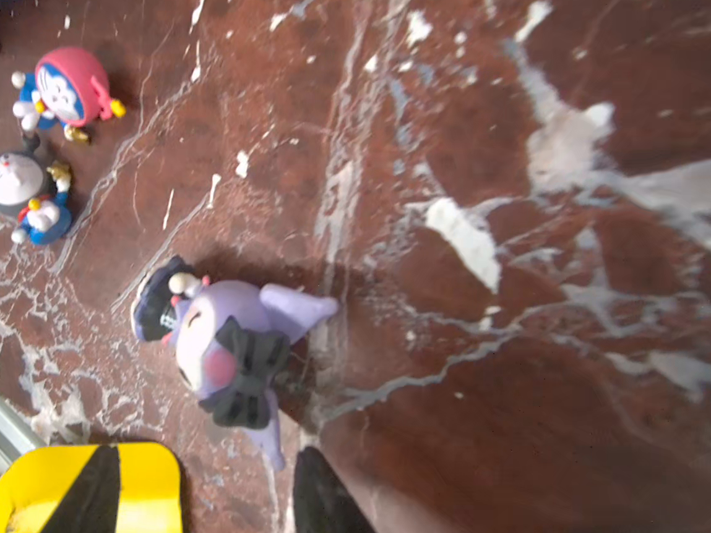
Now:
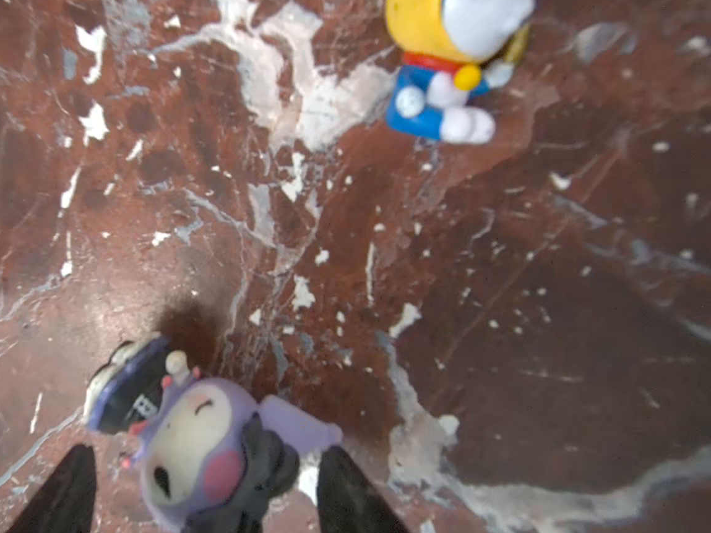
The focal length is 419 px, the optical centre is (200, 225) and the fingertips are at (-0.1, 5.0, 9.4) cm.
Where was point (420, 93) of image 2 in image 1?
out of view
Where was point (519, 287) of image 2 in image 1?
out of view
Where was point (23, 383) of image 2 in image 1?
[157, 185]
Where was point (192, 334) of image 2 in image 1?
[309, 98]
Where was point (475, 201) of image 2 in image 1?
out of view
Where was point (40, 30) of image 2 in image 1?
out of view
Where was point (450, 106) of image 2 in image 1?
out of view
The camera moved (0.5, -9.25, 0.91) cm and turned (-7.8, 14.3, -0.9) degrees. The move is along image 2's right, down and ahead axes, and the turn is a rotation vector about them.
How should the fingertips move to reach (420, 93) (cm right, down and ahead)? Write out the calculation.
Match in image 1: out of view, so can't triangulate
Depth ≈ 9.1 cm
Right of the camera ≈ 4.8 cm
Down from the camera ≈ -2.7 cm
From the fingertips = (right, down, depth) − fingertips = (4.8, -2.7, 9.1) − (-0.1, 5.0, 9.4) = (4.9, -7.7, -0.3) cm
Between the fingers? no
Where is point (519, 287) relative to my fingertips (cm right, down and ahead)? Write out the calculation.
Match in image 1: out of view, so can't triangulate
Depth ≈ 10.8 cm
Right of the camera = (x − centre x) × depth / focal length = (519 − 200) × 10.8 / 419 = 8.2 cm
Down from the camera = (y − centre y) × depth / focal length = (287 − 225) × 10.8 / 419 = 1.6 cm
From the fingertips = (right, down, depth) − fingertips = (8.2, 1.6, 10.8) − (-0.1, 5.0, 9.4) = (8.3, -3.4, 1.4) cm
Between the fingers? no
